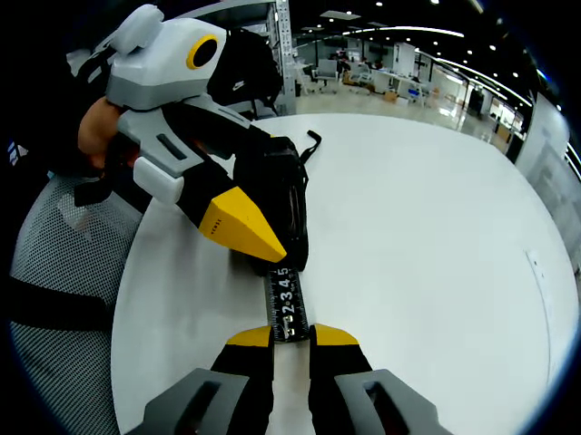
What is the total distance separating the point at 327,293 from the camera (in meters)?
0.140

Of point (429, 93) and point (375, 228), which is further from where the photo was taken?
point (429, 93)

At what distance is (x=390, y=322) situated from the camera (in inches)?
4.75

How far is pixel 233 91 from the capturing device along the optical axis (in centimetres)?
73.2

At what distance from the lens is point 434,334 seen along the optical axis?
0.351ft

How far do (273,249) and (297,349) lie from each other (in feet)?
0.244

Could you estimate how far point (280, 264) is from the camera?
14.2 cm

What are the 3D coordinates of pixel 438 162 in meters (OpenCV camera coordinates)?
(0.252, -0.119, 0.248)

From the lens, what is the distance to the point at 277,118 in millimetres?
387

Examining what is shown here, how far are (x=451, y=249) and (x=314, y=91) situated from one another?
412.2 cm

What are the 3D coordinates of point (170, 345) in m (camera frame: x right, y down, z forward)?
(-0.102, 0.095, 0.114)

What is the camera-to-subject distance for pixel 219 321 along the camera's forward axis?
13.0 centimetres

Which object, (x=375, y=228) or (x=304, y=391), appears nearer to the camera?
(x=304, y=391)

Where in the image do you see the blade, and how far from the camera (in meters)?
(284, 303), 0.121 meters

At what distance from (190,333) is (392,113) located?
11.491ft

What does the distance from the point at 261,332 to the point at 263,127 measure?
15.05 inches

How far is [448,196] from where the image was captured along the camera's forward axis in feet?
0.650

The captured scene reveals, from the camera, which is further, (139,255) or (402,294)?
(139,255)
